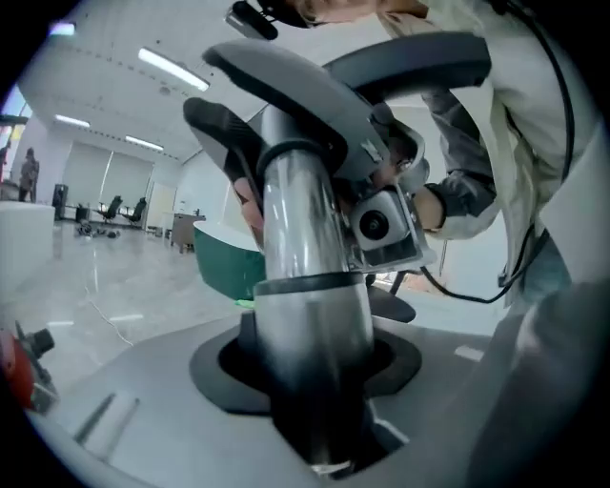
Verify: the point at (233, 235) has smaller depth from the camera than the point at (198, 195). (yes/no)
yes

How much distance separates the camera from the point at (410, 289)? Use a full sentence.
In camera coordinates, the point at (410, 289) has a depth of 3.7 ft.

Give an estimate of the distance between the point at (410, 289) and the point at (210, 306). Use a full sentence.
The direct distance between the point at (410, 289) and the point at (210, 306) works out to 5.8 ft.

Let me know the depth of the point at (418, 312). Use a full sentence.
The point at (418, 312) has a depth from the camera of 3.3 ft.

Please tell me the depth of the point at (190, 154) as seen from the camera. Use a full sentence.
In camera coordinates, the point at (190, 154) has a depth of 11.9 ft.

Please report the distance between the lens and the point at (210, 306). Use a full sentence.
The range from the camera to the point at (210, 306) is 3.3 ft.

